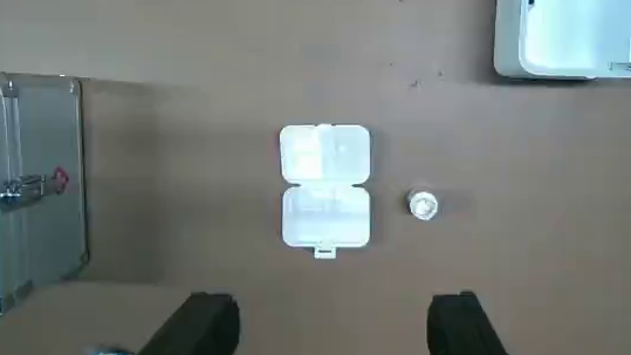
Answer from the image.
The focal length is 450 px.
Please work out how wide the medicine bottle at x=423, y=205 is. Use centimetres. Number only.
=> 3.8
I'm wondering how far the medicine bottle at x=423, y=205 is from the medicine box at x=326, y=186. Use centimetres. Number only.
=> 12.4
